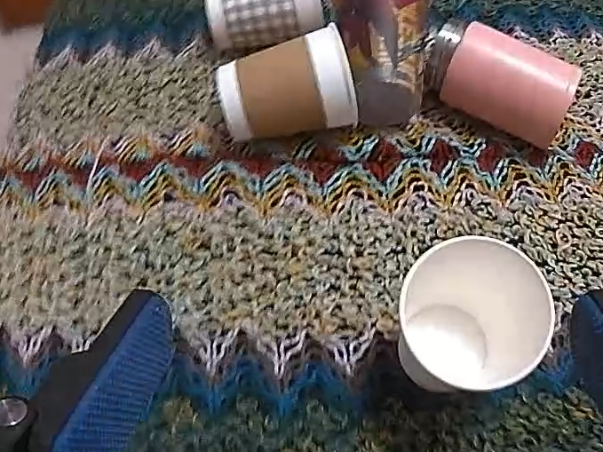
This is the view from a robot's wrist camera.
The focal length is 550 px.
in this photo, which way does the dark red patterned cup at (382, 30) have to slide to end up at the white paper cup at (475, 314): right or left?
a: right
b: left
a: right
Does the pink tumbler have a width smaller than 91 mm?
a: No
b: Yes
b: Yes
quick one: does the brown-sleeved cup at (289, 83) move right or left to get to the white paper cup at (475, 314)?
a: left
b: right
b: right
